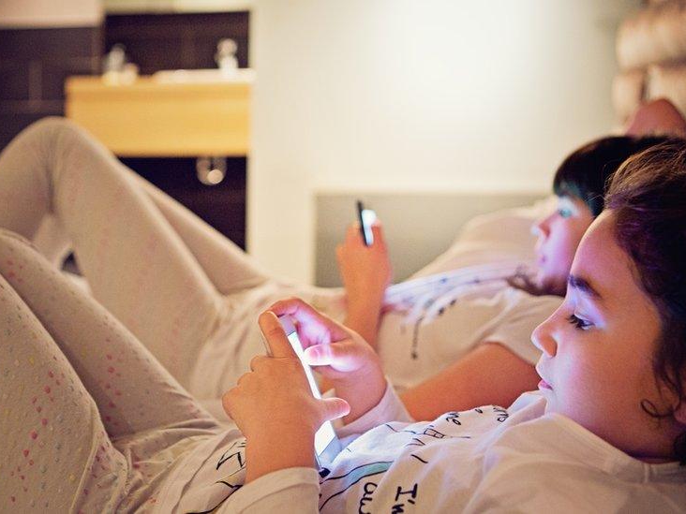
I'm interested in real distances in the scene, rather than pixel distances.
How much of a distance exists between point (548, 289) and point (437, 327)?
0.20 m

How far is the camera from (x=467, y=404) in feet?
4.18

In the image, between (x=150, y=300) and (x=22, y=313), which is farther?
(x=150, y=300)

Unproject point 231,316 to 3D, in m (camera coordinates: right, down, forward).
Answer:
(-0.22, 0.12, 1.70)

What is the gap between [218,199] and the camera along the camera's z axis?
4623 millimetres

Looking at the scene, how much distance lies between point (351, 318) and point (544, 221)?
0.39 m

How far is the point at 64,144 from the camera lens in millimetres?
1704

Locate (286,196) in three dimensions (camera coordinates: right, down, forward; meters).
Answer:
(-0.24, -0.26, 3.75)

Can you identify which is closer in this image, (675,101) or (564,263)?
(564,263)

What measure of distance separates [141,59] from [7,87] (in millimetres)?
747

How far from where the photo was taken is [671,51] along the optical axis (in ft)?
7.27

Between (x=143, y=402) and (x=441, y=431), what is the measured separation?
40cm

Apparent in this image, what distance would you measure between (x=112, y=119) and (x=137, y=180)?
266cm

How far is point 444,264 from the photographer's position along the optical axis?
6.25 ft

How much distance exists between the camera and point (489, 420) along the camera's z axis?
3.23 ft

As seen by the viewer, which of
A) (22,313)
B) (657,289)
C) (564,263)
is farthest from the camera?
(564,263)

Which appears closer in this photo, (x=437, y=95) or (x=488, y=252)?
(x=488, y=252)

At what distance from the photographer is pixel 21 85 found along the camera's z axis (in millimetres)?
4620

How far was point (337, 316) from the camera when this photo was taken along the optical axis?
1.70 metres

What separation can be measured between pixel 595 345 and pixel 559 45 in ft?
9.79

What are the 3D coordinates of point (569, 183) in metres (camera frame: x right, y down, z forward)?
(0.36, -0.12, 1.41)

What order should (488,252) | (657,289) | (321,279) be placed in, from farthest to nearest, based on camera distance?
(321,279) → (488,252) → (657,289)

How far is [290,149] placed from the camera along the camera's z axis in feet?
12.2
